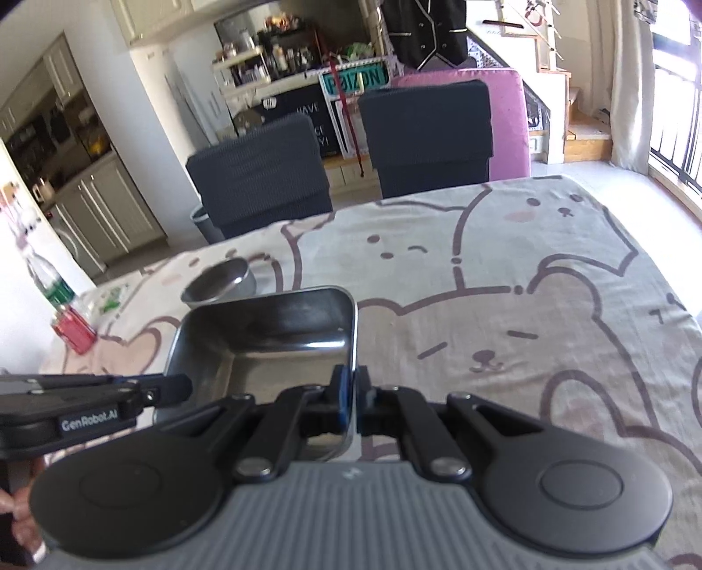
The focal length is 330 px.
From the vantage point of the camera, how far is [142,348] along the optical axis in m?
0.455

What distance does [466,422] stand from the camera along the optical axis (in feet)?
0.244

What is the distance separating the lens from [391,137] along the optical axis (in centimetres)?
88.5

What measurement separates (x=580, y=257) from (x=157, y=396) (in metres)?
0.489

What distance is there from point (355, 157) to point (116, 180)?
178.0cm

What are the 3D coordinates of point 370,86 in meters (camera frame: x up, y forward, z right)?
(1.232, 1.610, 0.118)

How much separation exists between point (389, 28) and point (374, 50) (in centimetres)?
27.7

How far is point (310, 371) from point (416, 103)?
86.5cm

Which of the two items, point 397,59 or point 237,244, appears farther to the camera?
point 397,59

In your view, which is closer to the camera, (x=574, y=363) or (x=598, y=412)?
(x=598, y=412)

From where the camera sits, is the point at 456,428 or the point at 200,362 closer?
the point at 456,428

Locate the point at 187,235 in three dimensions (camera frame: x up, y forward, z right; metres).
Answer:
(0.480, 2.267, -1.254)

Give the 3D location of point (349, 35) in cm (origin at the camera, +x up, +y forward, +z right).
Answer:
(180.5, 170.6, -0.2)

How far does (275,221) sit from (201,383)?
0.870 m

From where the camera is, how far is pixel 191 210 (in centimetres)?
210.6

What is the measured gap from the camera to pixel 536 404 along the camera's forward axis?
266mm

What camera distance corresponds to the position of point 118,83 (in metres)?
1.323

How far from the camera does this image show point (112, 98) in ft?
4.551

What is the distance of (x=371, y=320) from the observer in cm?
38.8

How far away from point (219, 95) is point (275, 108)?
0.653 meters

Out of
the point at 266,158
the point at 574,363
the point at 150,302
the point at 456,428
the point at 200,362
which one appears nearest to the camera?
the point at 456,428

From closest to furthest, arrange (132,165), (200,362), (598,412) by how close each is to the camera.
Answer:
(200,362) < (598,412) < (132,165)

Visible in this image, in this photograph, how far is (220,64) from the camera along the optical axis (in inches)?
59.35
